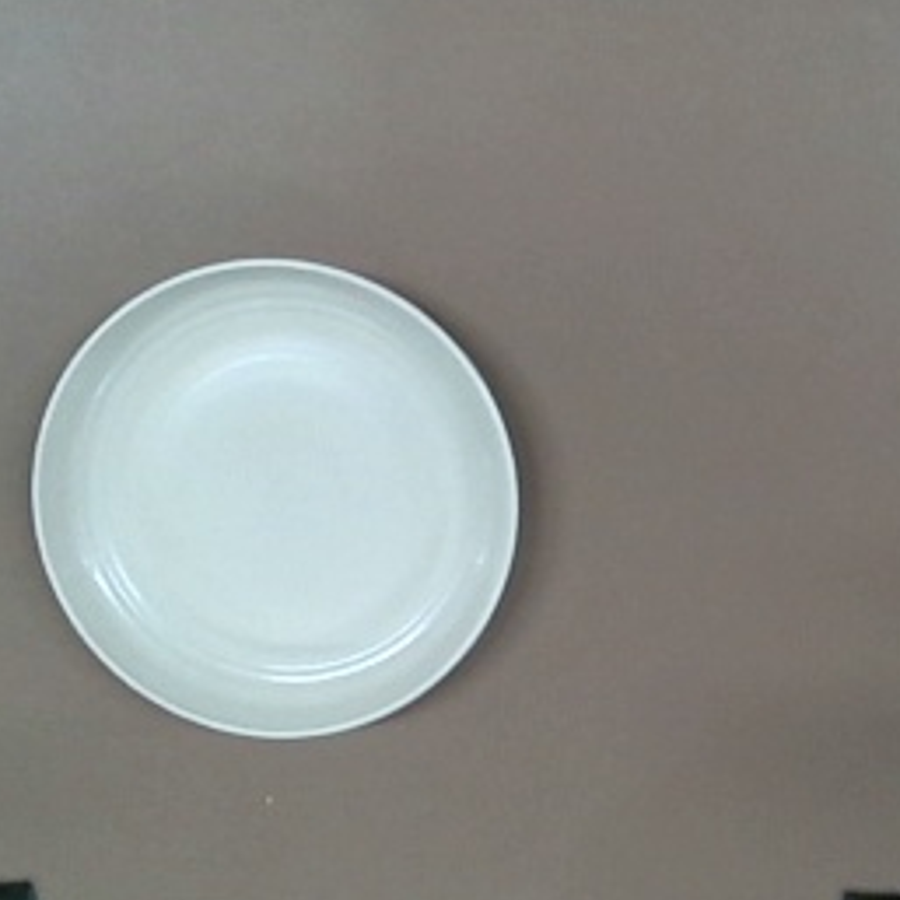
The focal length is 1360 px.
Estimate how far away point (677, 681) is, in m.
0.582
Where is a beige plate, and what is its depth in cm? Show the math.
Pixel: (278, 495)
Endpoints: (33, 499), (520, 499)
Span in the image = 520 - 33 = 487 px
True span: about 20.0 cm
Depth = focal length * true span / span in the image = 1360 * 20.0 / 487 = 55.9 cm
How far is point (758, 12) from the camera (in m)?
0.543
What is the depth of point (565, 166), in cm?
55.3
